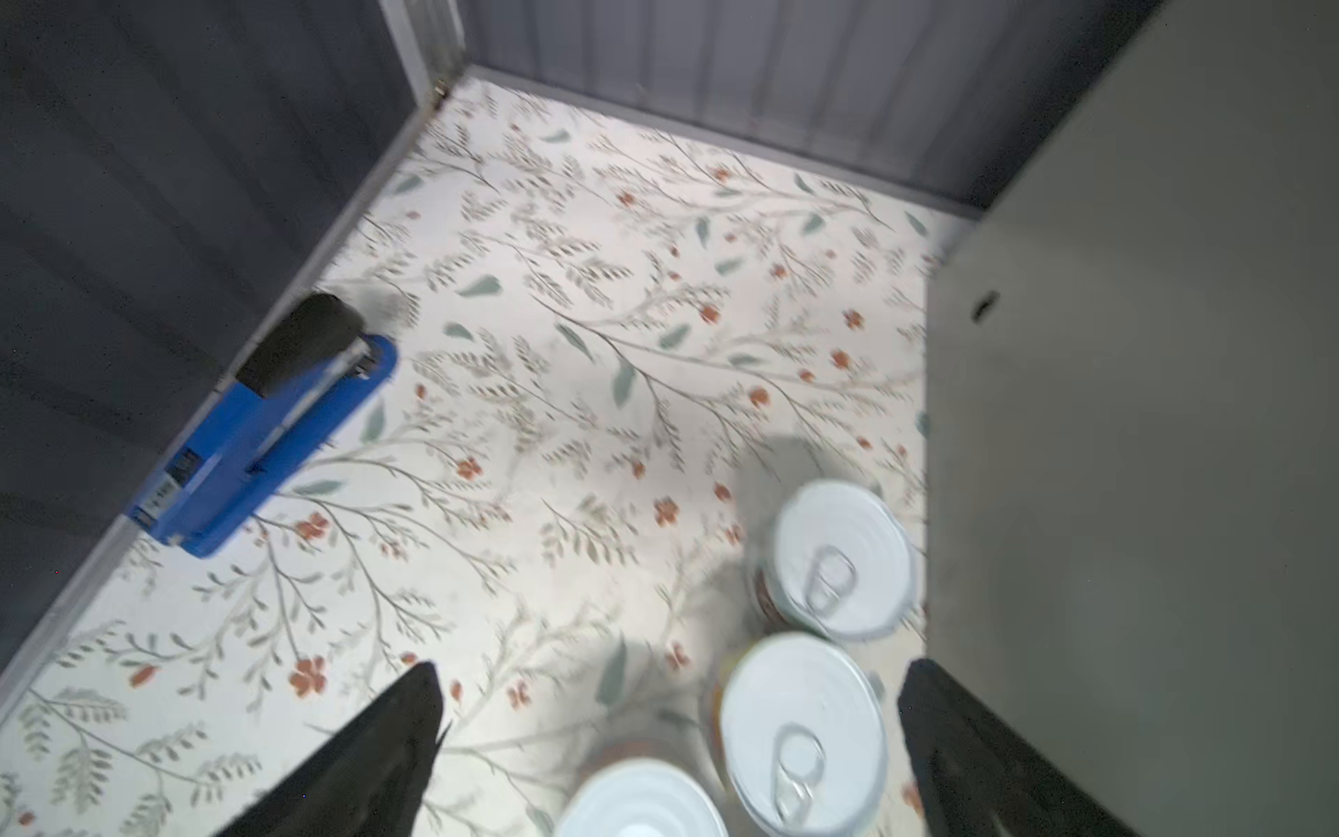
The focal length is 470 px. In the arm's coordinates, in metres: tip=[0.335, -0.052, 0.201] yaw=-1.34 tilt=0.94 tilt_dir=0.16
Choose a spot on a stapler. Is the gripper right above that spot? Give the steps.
Stapler: pixel (267, 434)
Where the gripper would land: (632, 682)
Gap right in the image: about -0.211 m
Gap up in the image: about 0.119 m
Image right, in the arm's axes = (cos(yaw), sin(yaw)) = (cos(-1.34), sin(-1.34)) = (0.229, -0.973)
Image up, in the arm's axes = (-sin(yaw), cos(yaw)) = (0.973, 0.229)
Move = gap right * image right + gap up * image up = -0.211 * (0.229, -0.973) + 0.119 * (0.973, 0.229) = (0.067, 0.233) m
Target = tip + move = (0.335, -0.052) + (0.067, 0.233) = (0.402, 0.181) m
Length of the move = sqrt(0.067^2 + 0.233^2) = 0.242 m
Lined up (within 0.02 m)? 0.242 >= 0.02, so no
